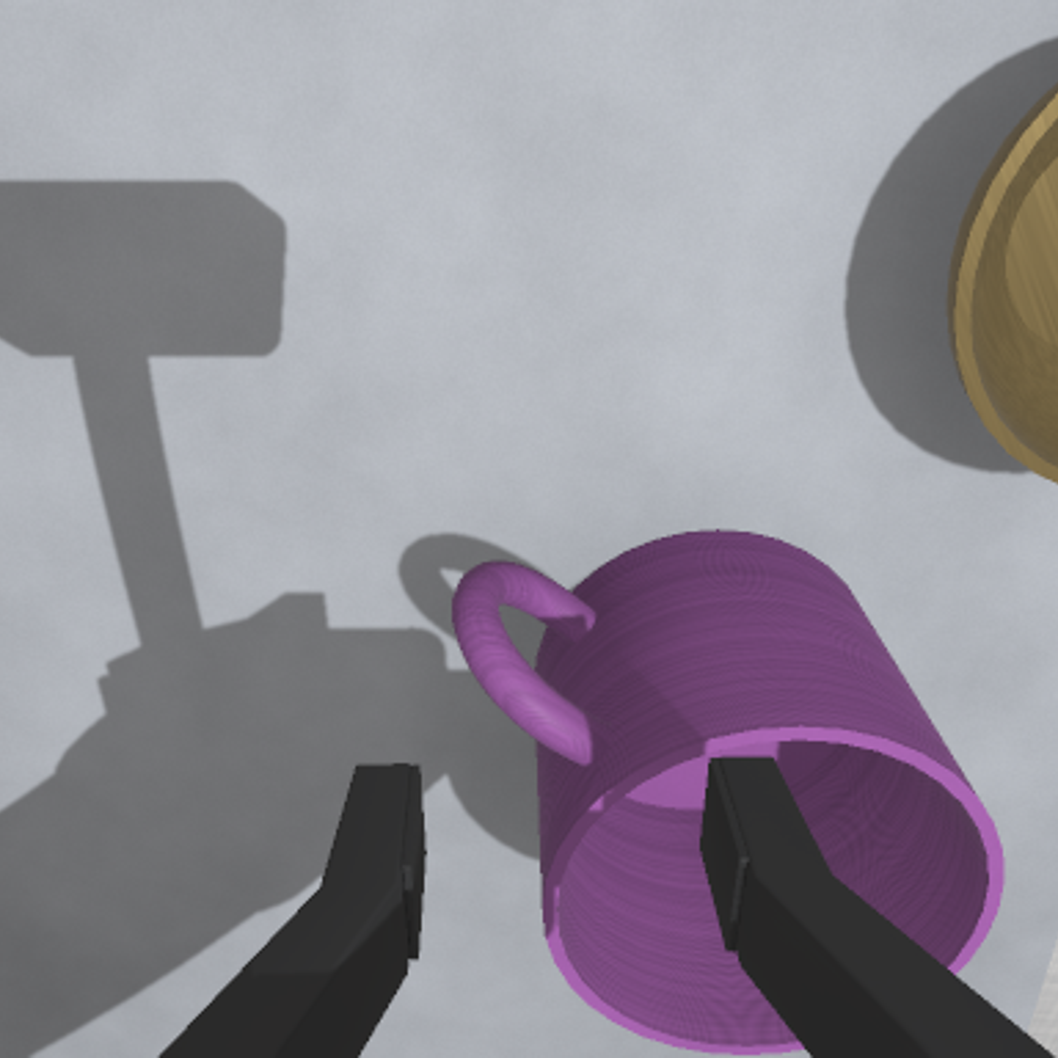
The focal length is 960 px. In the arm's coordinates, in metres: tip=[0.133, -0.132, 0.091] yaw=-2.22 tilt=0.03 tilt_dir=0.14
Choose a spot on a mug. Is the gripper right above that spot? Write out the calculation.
Mug: pixel (687, 690)
Spot straight below the gripper: (544, 530)
Error right in the picture ≈ 0.025 m
Error up in the picture ≈ -0.003 m
Picture right, in the arm's axes = (cos(yaw), sin(yaw)) = (cos(-2.22), sin(-2.22)) = (-0.605, -0.797)
Picture up, in the arm's axes = (-sin(yaw), cos(yaw)) = (0.797, -0.605)
Move = error right × picture right + error up × picture up = 0.025 × (-0.605, -0.797) + (-0.003) × (0.797, -0.605) = (-0.018, -0.018) m
New position = tip + move = (0.133, -0.132) + (-0.018, -0.018) = (0.115, -0.150) m
Distance to move = √((-0.018)² + (-0.018)²) = 0.025 m
Lined up (within 0.02 m)? 0.025 ≥ 0.02, so no
